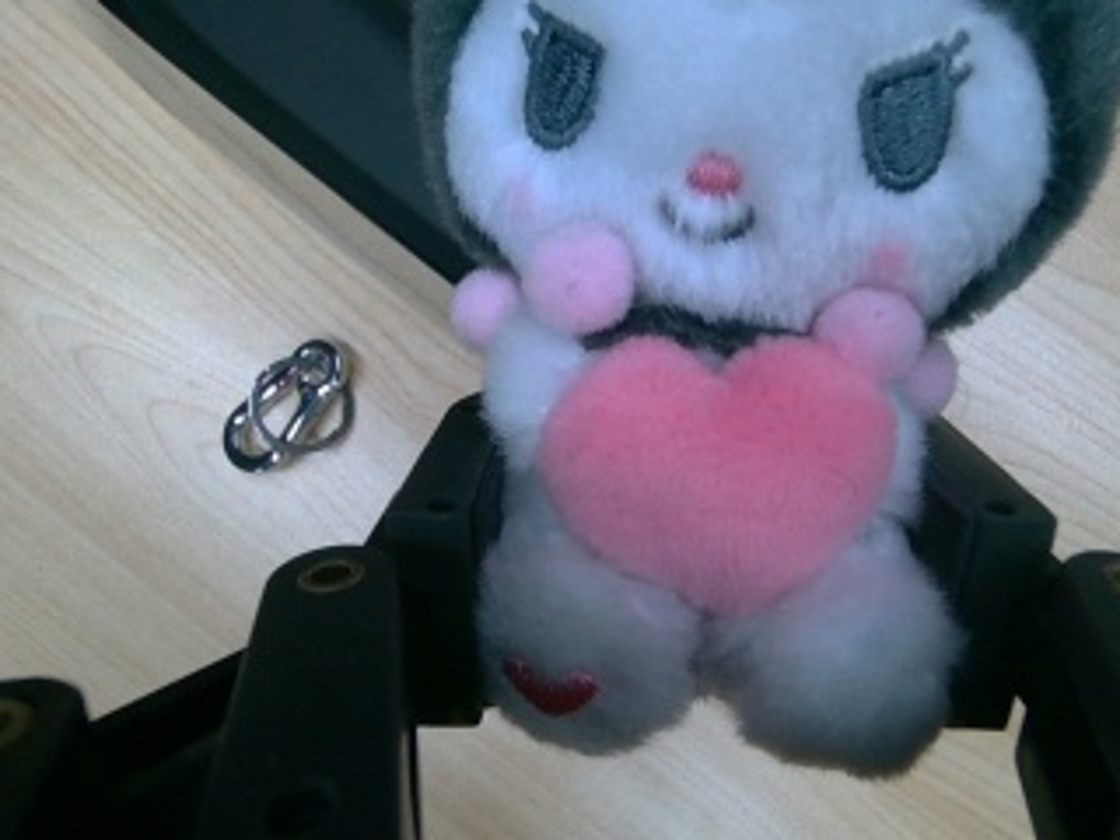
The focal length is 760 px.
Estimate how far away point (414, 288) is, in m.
0.24
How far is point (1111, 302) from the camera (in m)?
0.24
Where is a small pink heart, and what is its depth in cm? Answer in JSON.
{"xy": [533, 684], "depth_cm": 7.6}
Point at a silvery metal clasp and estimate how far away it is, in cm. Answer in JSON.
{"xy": [309, 376], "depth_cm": 23.5}
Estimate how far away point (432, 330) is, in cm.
24.1
